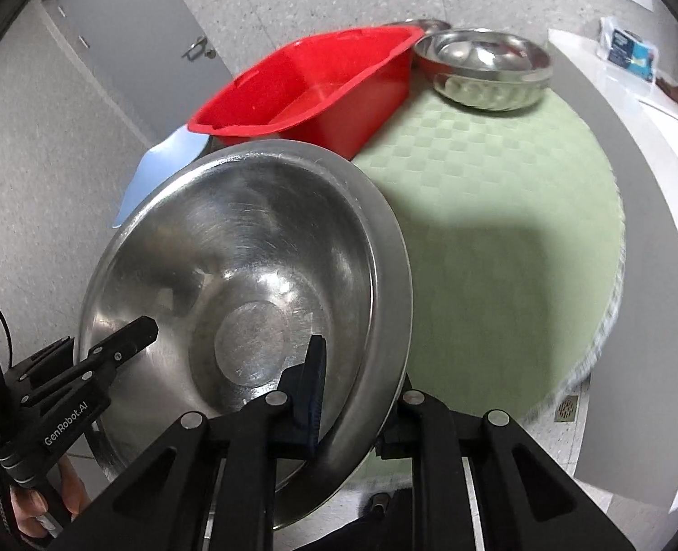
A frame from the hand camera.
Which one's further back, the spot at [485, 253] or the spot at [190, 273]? the spot at [190, 273]
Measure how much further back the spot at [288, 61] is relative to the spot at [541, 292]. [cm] about 16.8 cm
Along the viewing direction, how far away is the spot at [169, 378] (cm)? about 15.3 cm
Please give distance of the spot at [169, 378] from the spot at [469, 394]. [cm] about 18.0 cm
